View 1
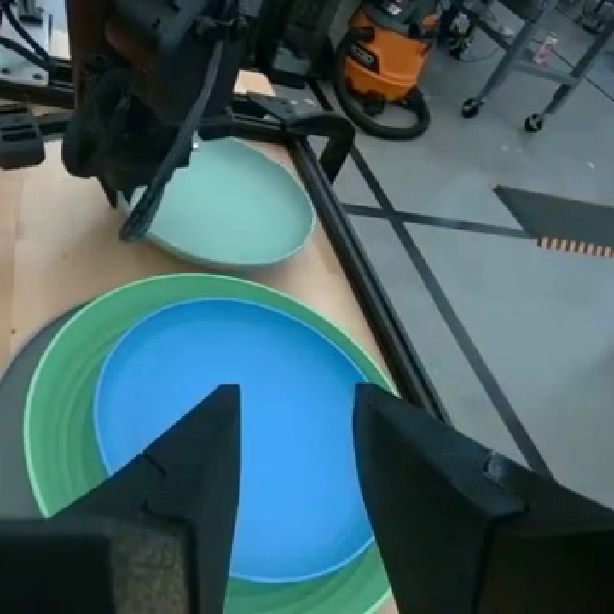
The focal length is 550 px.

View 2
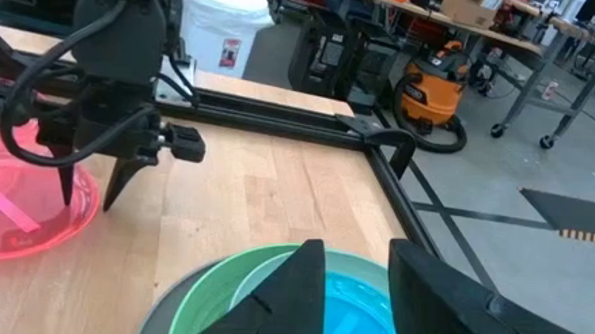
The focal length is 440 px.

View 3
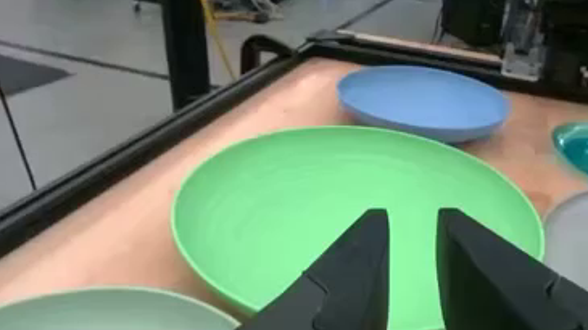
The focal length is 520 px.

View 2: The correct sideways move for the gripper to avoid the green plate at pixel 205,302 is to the right.
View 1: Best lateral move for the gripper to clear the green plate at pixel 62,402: right.
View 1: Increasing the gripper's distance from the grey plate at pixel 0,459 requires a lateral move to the right.
